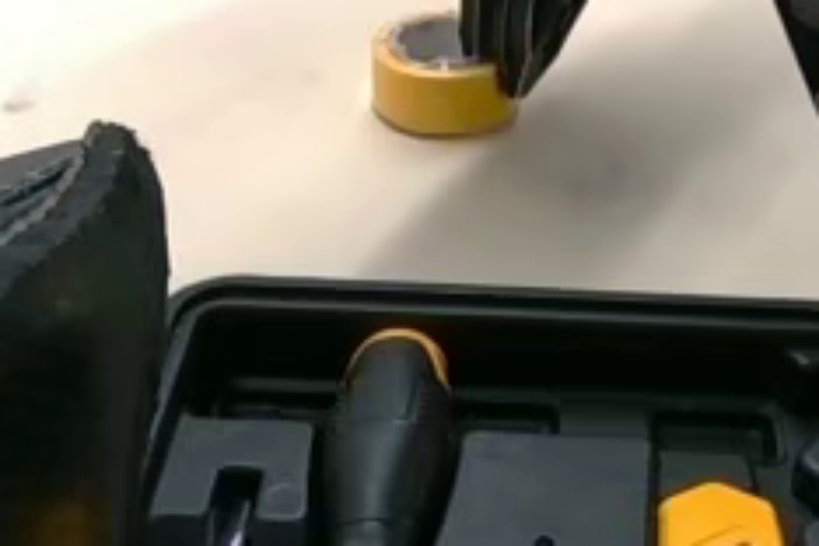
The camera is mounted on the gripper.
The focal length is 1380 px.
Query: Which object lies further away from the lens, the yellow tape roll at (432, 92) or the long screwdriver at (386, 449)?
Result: The yellow tape roll.
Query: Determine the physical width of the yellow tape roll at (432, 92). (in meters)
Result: ~0.036m.
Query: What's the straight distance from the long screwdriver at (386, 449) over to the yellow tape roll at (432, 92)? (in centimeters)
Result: ~16.0cm.
